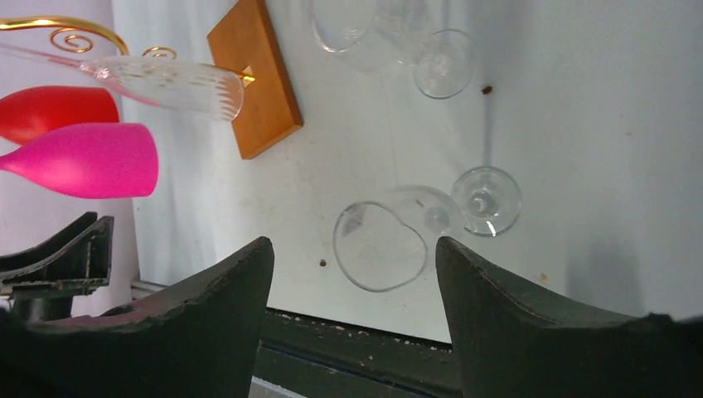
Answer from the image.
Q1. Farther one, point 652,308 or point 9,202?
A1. Of point 652,308 and point 9,202, the more distant from the viewpoint is point 9,202.

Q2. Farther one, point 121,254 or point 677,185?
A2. Of point 121,254 and point 677,185, the more distant from the viewpoint is point 121,254.

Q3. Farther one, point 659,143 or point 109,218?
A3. Of point 659,143 and point 109,218, the more distant from the viewpoint is point 109,218.

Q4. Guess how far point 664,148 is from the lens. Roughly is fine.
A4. From the look of it, point 664,148 is 28 cm from the camera.

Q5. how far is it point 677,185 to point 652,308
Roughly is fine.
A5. Between point 677,185 and point 652,308, the distance is 10 cm.

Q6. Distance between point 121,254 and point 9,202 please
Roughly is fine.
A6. A straight line from point 121,254 to point 9,202 would be 22 cm long.

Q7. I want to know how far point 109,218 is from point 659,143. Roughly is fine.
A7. From point 109,218 to point 659,143 it is 59 cm.

